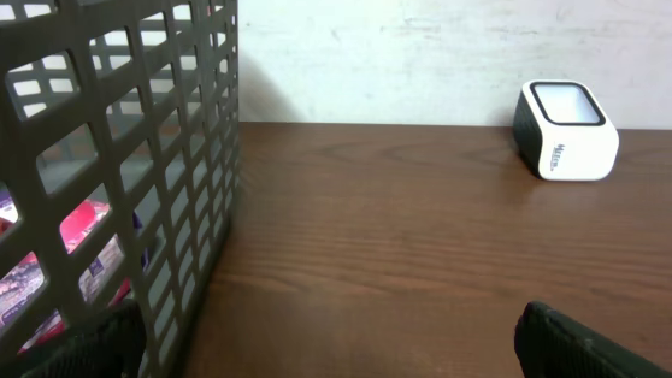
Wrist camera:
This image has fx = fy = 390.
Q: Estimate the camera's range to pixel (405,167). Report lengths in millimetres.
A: 493
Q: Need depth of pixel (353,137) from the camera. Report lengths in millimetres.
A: 566
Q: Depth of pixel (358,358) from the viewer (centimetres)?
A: 27.2
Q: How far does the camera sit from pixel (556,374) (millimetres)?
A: 81
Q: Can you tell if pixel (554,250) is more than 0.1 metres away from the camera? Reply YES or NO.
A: YES
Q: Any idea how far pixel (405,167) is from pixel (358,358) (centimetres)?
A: 27.4
